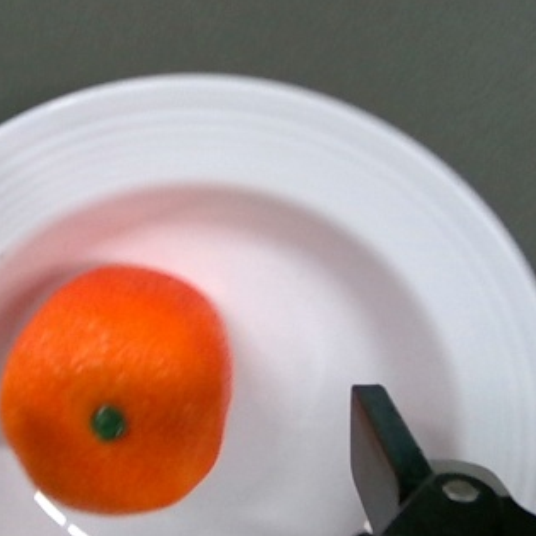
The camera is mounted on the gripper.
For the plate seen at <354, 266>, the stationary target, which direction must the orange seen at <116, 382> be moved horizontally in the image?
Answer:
right
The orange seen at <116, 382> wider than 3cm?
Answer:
yes
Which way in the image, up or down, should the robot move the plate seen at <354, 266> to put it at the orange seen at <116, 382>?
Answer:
down
